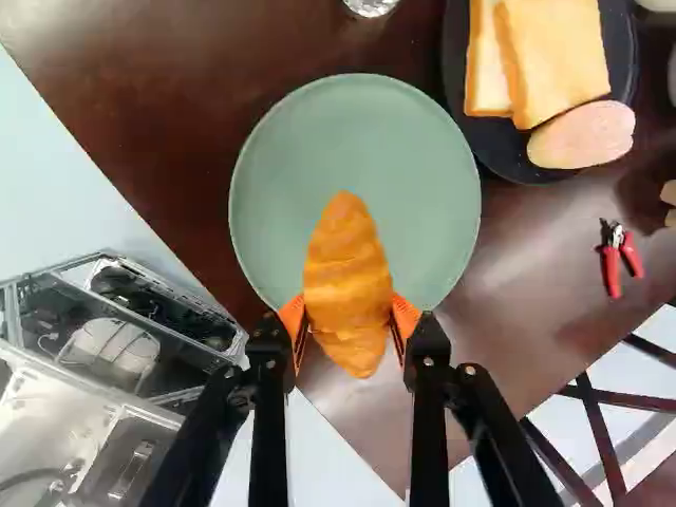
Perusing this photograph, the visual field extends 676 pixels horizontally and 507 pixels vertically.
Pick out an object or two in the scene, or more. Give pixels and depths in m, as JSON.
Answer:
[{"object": "green plate", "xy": [412, 158], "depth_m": 0.262}, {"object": "croissant", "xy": [349, 280], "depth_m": 0.159}]

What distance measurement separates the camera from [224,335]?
936mm

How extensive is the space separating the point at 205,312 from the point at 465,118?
99.3 centimetres

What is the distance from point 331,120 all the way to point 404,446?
1.401ft

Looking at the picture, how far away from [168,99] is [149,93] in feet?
0.05

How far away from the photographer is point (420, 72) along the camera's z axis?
0.828 ft

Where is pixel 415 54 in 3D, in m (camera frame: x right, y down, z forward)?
(0.067, -0.205, 0.248)

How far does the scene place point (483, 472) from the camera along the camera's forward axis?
0.10 metres

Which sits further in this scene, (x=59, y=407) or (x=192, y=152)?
(x=59, y=407)

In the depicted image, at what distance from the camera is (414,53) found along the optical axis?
247 mm

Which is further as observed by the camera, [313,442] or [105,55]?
[313,442]

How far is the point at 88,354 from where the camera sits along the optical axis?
0.54 m

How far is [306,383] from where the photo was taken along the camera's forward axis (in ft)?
1.00

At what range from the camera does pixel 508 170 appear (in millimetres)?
282

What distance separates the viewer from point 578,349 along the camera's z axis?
15.37 inches

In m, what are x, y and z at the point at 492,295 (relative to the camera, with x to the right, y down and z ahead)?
(0.191, 0.042, 0.334)

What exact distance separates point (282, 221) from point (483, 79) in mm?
241

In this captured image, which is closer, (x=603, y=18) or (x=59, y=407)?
(x=603, y=18)
